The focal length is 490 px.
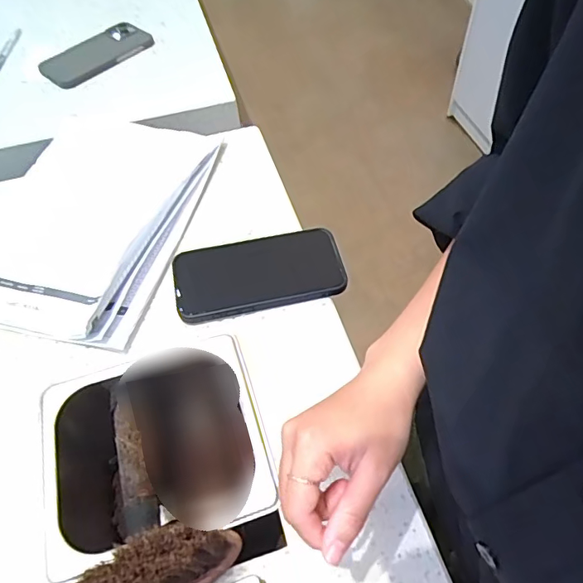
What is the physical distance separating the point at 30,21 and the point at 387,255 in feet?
3.299

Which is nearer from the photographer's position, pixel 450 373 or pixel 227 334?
pixel 450 373

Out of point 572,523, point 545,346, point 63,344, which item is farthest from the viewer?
point 63,344

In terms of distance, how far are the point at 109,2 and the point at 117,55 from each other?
0.212 m

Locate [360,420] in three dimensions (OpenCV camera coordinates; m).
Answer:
(0.039, 0.073, 0.280)

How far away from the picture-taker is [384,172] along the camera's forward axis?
1.509m

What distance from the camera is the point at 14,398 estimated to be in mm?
430

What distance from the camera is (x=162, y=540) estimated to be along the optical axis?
0.290 m

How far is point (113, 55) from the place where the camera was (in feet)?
2.323

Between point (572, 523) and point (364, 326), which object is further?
point (364, 326)

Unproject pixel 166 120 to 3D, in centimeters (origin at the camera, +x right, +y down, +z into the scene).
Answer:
(-15.9, -21.9, 63.0)

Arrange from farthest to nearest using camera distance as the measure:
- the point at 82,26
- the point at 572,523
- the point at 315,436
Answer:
the point at 82,26, the point at 315,436, the point at 572,523

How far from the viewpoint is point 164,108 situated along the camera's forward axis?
842 millimetres

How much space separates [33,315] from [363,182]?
1.162 meters

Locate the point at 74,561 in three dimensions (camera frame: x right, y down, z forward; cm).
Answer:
(-15.2, 19.0, 34.9)

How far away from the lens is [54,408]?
1.388ft

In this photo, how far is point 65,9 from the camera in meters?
0.818

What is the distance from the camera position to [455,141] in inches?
61.40

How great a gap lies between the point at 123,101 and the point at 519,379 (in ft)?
2.504

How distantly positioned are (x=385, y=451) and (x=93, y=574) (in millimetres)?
180

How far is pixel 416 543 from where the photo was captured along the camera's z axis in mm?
348

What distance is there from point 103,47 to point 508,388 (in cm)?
73.2
